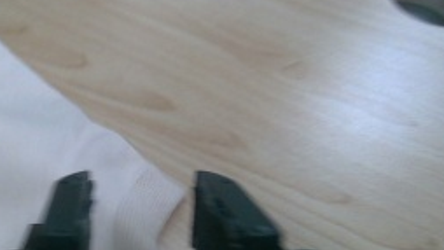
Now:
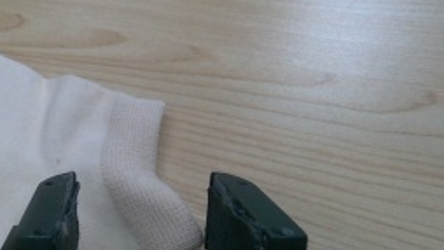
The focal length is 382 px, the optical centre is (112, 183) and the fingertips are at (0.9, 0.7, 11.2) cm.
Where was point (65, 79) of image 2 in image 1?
[109, 133]
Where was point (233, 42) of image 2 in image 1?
[269, 139]
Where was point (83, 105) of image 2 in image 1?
[118, 157]
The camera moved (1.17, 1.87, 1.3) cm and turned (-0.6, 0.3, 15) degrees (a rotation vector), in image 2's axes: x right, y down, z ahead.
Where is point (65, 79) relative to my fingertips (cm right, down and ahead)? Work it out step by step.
In image 1: (109, 133)
Lens distortion: small
Corrected for the turn = (109, 133) rotated by (0.6, -0.3, -15) degrees = (94, 132)
Parallax in y = 132 − 79 = 53 px
Pixels from centre = 132 − 183 = -51 px
Depth = (focal length × move down − pixels from centre × move ahead) / parallax = (382 × 1.87 − (-51) × 1.3) / 53 = (714.34 − (-66.3)) / 53 = 780.64 / 53 = 14.7 cm
Right of the camera = (x − centre x) × depth / focal length = (65 − 112) × 14.7 / 382 = -1.8 cm
Down from the camera = (y − centre y) × depth / focal length = (79 − 183) × 14.7 / 382 = -4.0 cm
From the fingertips = (right, down, depth) − fingertips = (-1.8, -4.0, 14.7) − (0.9, 0.7, 11.2) = (-2.7, -4.7, 3.5) cm
Between the fingers? no
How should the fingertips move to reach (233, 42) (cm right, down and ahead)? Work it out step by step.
In image 1: (269, 139)
Lens distortion: small
Corrected for the turn = (269, 139) rotated by (0.6, -0.3, -15) degrees = (250, 96)
Parallax in y = 96 − 42 = 54 px
Pixels from centre = 96 − 183 = -87 px
Depth = (focal length × move down − pixels from centre × move ahead) / parallax = (382 × 1.87 − (-87) × 1.3) / 54 = (714.34 − (-113.1)) / 54 = 827.44 / 54 = 15.3 cm
Right of the camera = (x − centre x) × depth / focal length = (233 − 112) × 15.3 / 382 = 4.8 cm
Down from the camera = (y − centre y) × depth / focal length = (42 − 183) × 15.3 / 382 = -5.6 cm
From the fingertips = (right, down, depth) − fingertips = (4.8, -5.6, 15.3) − (0.9, 0.7, 11.2) = (3.9, -6.3, 4.1) cm
Between the fingers? no
